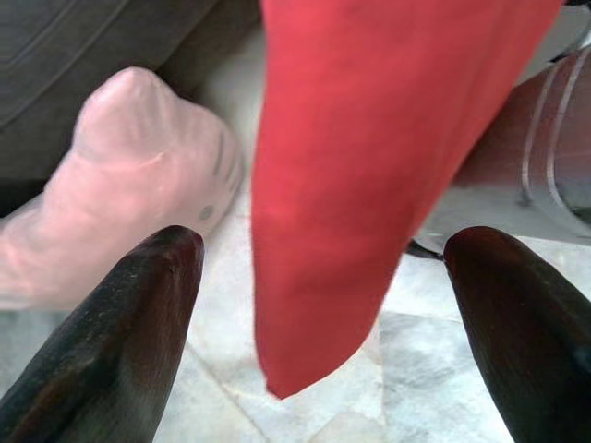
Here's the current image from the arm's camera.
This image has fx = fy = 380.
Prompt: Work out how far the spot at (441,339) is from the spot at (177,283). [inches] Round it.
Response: 26 inches

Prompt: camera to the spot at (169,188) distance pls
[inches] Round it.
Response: 20 inches

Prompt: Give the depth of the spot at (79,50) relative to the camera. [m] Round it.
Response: 0.41 metres

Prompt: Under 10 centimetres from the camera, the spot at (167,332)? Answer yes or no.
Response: yes

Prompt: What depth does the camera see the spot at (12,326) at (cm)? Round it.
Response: 85 centimetres

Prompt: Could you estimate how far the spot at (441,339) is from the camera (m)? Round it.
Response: 0.65 metres

